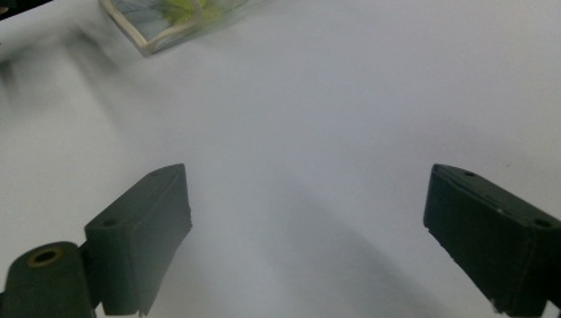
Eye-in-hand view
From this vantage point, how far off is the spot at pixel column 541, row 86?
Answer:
Estimated at 0.182 m.
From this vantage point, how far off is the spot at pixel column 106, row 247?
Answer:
Estimated at 0.061 m.
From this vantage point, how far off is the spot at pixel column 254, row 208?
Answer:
Estimated at 0.165 m.
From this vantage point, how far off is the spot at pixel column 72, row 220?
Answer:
Estimated at 0.182 m.
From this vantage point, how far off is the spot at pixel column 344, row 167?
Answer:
Estimated at 0.171 m.
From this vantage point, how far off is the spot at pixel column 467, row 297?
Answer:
Estimated at 0.123 m.
